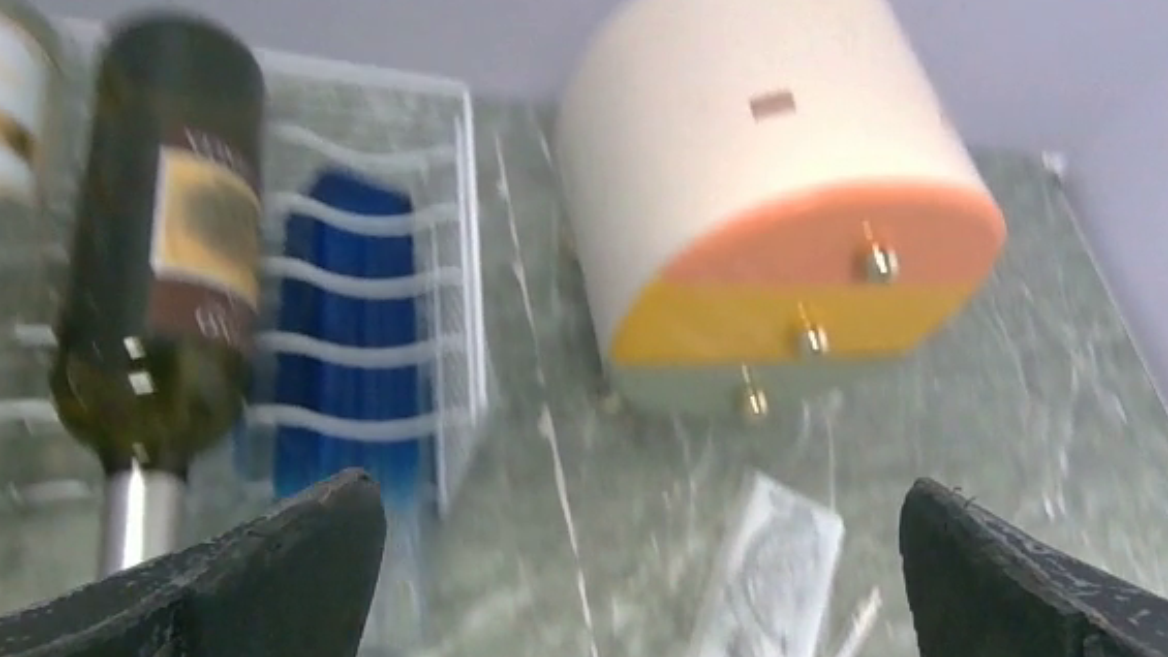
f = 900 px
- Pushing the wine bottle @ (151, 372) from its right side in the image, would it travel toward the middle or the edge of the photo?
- The edge
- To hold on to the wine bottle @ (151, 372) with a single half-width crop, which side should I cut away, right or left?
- Right
